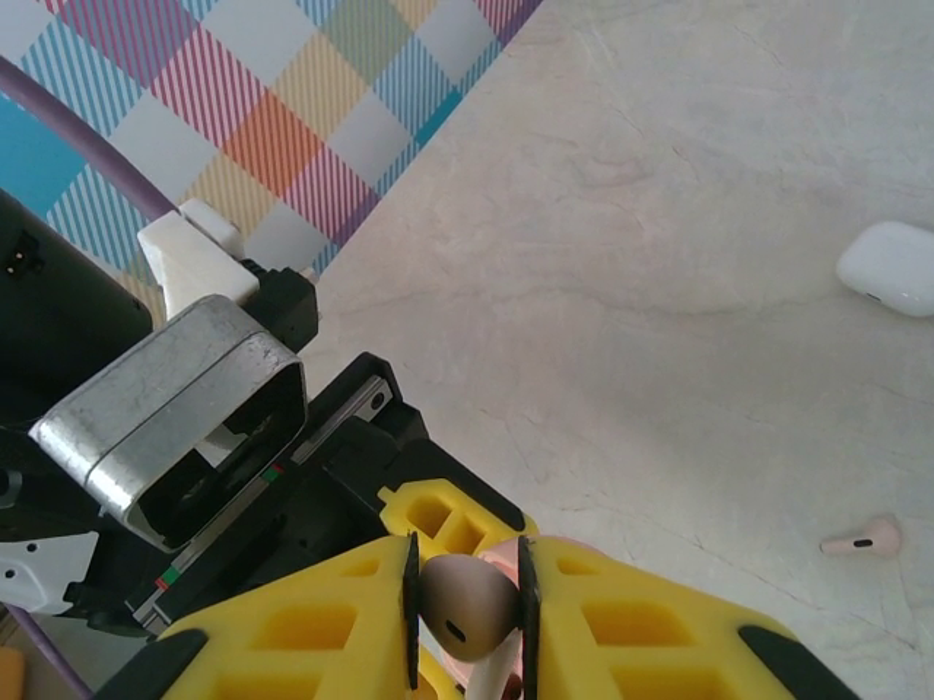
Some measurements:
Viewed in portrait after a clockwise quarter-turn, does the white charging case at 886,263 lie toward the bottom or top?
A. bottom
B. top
A
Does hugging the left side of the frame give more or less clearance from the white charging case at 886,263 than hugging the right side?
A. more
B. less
A
